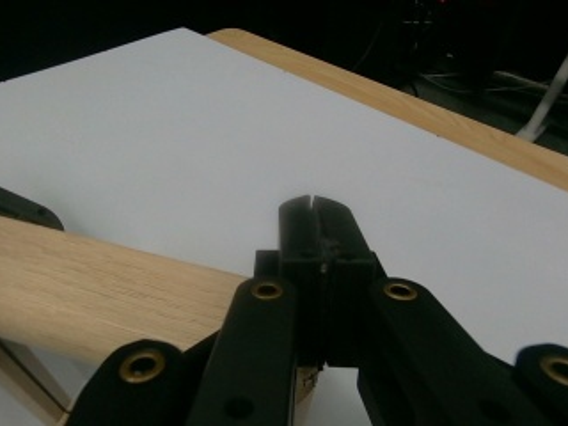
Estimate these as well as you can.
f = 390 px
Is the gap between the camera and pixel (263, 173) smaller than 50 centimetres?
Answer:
Yes
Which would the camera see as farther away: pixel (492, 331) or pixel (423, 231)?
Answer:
Pixel (423, 231)
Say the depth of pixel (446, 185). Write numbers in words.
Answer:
Thirty-three centimetres
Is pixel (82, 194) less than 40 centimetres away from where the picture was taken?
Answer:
Yes
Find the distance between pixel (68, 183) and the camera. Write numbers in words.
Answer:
Thirty-one centimetres
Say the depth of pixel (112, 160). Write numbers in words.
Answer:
Thirty-three centimetres
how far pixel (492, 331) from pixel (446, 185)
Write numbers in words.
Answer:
Fourteen centimetres
